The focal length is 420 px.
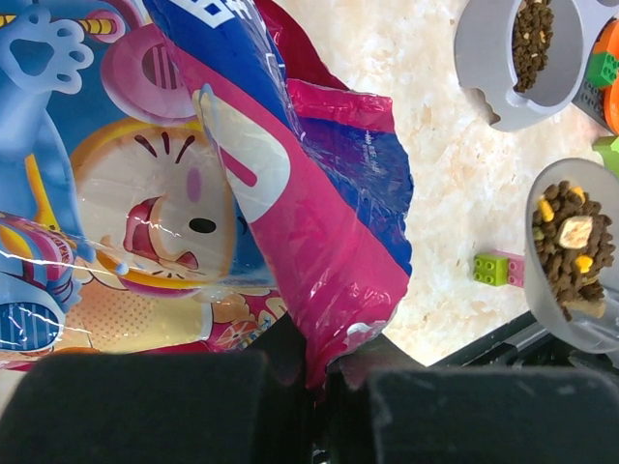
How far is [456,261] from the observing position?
47.4 centimetres

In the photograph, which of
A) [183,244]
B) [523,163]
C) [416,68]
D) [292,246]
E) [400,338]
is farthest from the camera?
[523,163]

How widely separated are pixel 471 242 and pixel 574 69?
0.226 m

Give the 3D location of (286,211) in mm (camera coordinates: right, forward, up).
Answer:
(-5, 96, 5)

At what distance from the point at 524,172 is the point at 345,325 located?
503 millimetres

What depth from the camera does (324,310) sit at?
0.296 ft

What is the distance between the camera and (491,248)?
498mm

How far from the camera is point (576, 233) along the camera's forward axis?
178mm

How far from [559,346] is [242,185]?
61.2 centimetres

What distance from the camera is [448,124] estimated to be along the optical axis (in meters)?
0.441

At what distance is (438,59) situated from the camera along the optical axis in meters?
0.424

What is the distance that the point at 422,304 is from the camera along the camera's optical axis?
1.503 feet

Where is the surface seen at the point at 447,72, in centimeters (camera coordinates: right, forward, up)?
(14.4, 43.1, 16.8)

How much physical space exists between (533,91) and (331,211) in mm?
489

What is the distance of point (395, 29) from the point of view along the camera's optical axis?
15.56 inches

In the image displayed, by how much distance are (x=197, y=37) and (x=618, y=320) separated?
0.232m

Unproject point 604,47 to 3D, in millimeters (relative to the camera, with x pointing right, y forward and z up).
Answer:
(375, 512, 234)

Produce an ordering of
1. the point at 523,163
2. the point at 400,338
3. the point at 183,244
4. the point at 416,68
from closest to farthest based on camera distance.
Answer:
the point at 183,244 → the point at 416,68 → the point at 400,338 → the point at 523,163

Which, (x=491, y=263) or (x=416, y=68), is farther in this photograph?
(x=491, y=263)

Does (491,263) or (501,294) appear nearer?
(491,263)

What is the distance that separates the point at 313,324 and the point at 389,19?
381mm

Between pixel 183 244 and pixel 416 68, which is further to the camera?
pixel 416 68

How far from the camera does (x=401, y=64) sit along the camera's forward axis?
15.89 inches
